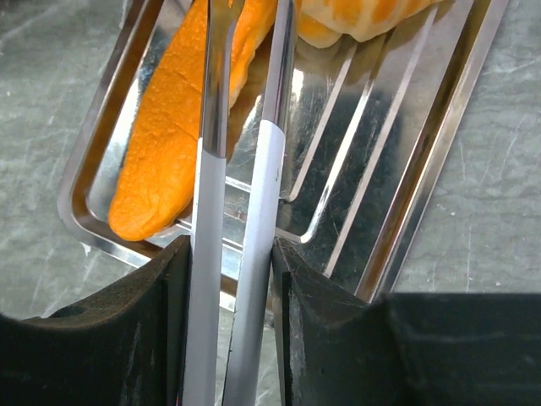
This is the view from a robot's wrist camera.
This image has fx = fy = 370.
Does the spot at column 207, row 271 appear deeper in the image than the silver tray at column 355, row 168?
no

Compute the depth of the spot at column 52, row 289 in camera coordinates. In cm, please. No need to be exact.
around 28 cm

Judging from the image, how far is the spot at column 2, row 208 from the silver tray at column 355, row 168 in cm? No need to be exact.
around 29 cm

